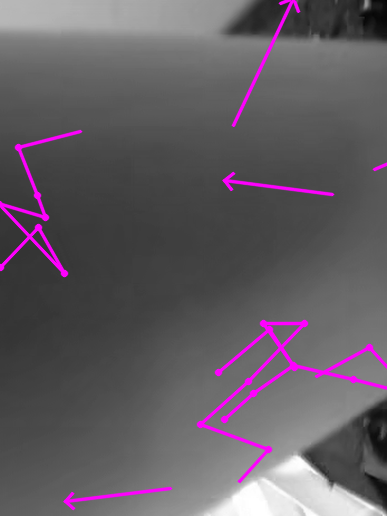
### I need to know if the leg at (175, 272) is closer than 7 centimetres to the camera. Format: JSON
{"result": true}

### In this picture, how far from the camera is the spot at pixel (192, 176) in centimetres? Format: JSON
{"result_cm": 5}

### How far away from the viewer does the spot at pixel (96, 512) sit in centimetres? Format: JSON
{"result_cm": 4}

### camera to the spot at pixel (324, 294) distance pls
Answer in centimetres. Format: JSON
{"result_cm": 6}

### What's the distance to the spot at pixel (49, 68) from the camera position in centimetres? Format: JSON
{"result_cm": 5}

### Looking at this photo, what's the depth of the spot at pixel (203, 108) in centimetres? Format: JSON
{"result_cm": 5}

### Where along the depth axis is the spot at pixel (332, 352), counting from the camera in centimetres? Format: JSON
{"result_cm": 6}

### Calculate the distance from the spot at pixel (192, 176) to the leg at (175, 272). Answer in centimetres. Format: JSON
{"result_cm": 1}

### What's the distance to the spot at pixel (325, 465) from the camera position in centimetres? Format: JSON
{"result_cm": 7}

